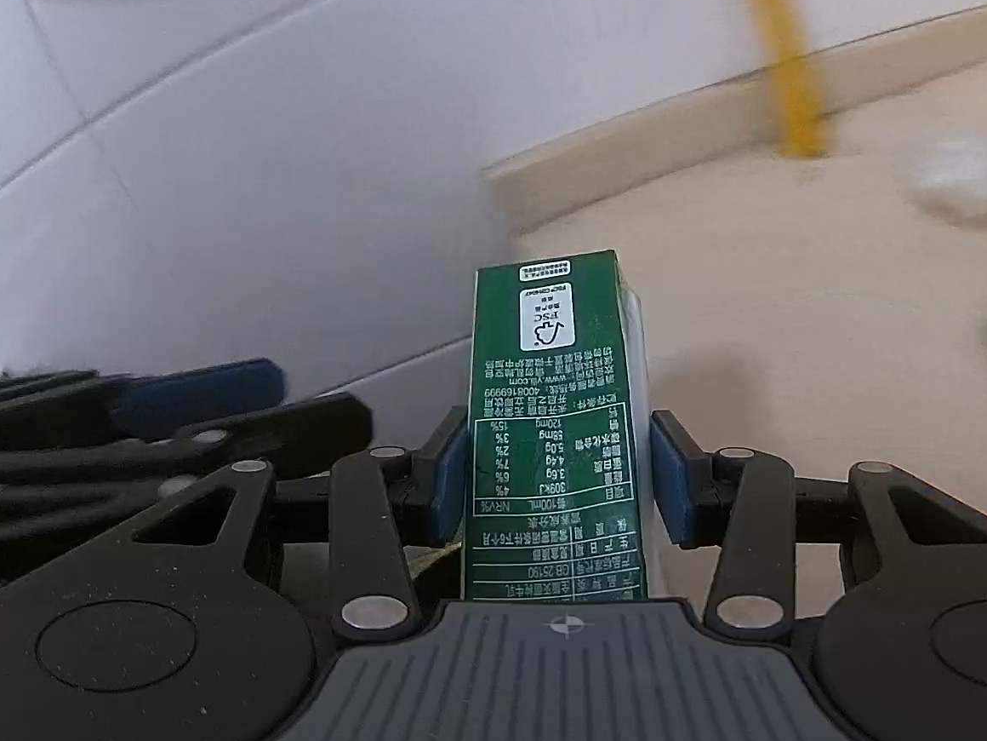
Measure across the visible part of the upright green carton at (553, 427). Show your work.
Real size ~ 3.6 cm
Opposite edges: (469, 429), (648, 425)
Size in pixels = sqrt((648 - 469)**2 + (429 - 425)**2) = 179 px
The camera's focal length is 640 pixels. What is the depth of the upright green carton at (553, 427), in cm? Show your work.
Depth = focal length * real size / size in pixels = 640 * 3.6 / 179 = 12.9 cm
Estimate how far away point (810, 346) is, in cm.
26.1
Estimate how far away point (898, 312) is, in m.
0.260
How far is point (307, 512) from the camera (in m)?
0.083
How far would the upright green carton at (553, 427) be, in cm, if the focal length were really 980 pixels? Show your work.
Depth = focal length * real size / size in pixels = 980 * 3.6 / 179 = 19.7 cm
